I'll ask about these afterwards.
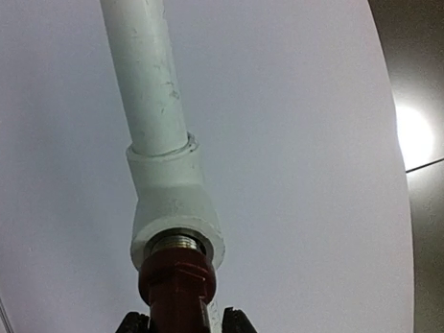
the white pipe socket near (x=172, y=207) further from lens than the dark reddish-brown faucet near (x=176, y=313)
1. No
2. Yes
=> 2.
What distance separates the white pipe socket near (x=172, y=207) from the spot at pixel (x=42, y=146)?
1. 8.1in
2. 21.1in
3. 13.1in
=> 2.
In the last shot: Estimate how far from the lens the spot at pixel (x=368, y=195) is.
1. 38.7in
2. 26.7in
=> 2.
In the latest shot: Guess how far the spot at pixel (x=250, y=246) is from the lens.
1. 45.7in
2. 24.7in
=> 2.
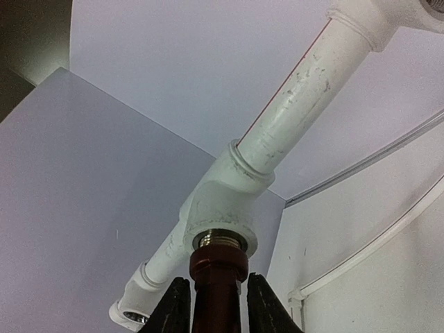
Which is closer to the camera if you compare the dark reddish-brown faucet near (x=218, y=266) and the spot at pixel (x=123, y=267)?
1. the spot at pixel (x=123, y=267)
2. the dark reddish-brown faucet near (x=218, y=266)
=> 2.
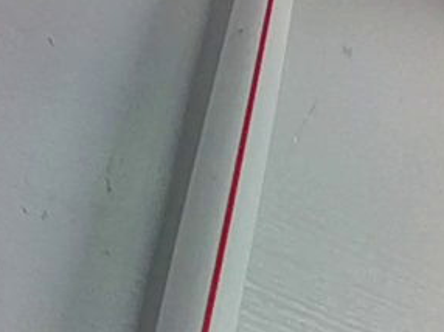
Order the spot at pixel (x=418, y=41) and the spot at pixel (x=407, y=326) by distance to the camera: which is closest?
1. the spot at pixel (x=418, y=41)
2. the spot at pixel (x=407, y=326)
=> 2.
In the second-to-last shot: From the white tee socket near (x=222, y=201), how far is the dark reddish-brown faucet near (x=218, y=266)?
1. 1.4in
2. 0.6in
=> 1.
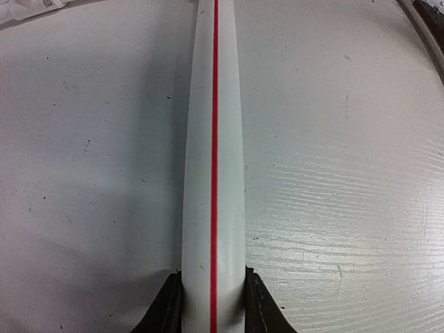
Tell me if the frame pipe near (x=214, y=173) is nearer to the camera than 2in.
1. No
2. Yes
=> 1.
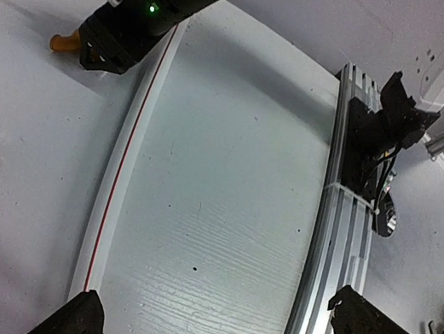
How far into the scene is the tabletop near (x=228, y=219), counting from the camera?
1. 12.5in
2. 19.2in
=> 1.
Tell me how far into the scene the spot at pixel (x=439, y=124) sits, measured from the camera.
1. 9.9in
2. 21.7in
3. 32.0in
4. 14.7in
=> 2.
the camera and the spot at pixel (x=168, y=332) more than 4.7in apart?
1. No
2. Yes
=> 2.
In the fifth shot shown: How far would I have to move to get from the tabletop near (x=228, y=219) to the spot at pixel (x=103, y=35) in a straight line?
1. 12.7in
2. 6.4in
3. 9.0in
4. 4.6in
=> 3.
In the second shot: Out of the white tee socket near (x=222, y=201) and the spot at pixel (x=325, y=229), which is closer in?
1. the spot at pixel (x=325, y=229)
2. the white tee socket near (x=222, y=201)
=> 2.
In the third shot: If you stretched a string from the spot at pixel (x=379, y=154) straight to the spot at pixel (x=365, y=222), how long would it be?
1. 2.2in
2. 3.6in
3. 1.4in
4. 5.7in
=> 3.
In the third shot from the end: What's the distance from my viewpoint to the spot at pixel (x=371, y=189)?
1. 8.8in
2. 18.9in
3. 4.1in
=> 1.
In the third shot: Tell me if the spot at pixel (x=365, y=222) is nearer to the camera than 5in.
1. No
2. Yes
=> 1.
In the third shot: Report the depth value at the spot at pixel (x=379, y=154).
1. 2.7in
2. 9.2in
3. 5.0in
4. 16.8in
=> 2.
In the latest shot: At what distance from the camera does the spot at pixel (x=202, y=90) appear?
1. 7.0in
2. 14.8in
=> 2.
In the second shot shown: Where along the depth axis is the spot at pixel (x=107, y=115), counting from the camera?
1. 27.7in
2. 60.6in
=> 1.
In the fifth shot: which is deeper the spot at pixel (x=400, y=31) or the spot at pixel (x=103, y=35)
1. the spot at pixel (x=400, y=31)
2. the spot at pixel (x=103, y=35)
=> 1.
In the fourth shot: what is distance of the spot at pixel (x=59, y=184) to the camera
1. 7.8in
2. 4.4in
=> 2.
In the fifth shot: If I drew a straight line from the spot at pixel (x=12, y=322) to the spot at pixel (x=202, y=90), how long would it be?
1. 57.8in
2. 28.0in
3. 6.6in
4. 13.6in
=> 4.
